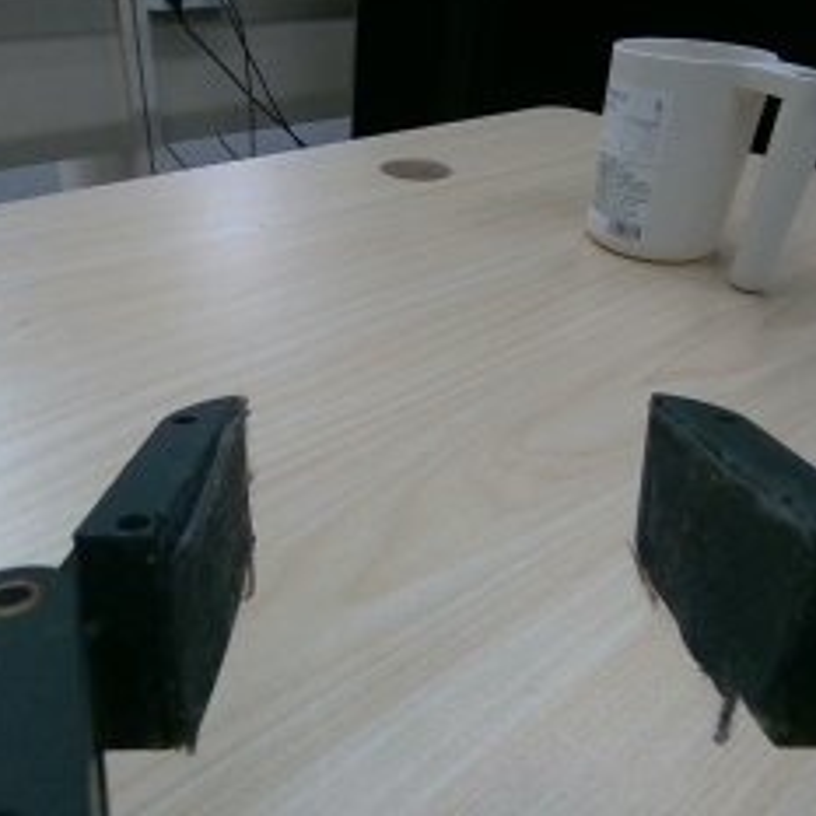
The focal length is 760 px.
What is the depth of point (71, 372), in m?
0.278
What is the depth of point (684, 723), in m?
0.169
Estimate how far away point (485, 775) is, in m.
0.157
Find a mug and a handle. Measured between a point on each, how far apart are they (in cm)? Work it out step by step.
Mug: at (691, 89), depth: about 33.9 cm
Handle: at (810, 89), depth: about 30.7 cm
Difference in the image plane: about 3.8 cm
Depth difference = 33.9 - 30.7 = 3.2 cm
Total distance = sqrt(difference in the image plane^2 + depth difference^2) = sqrt(3.8^2 + 3.2^2) = 5.0 cm
